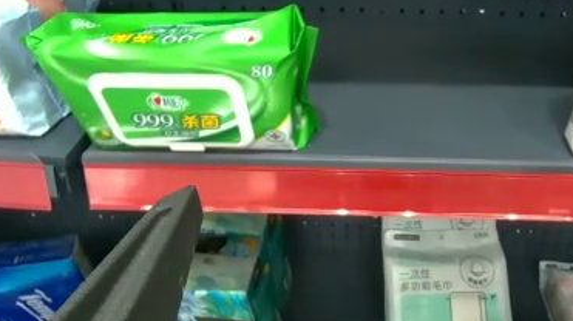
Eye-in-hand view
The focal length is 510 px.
**Question:** Poking the green wipes pack so it moves toward the image's vertical centre line: left or right side?
**Answer:** left

**Question:** If this photo were printed and then turned round through a half circle, which side would the green wipes pack be on, right or left?
**Answer:** right

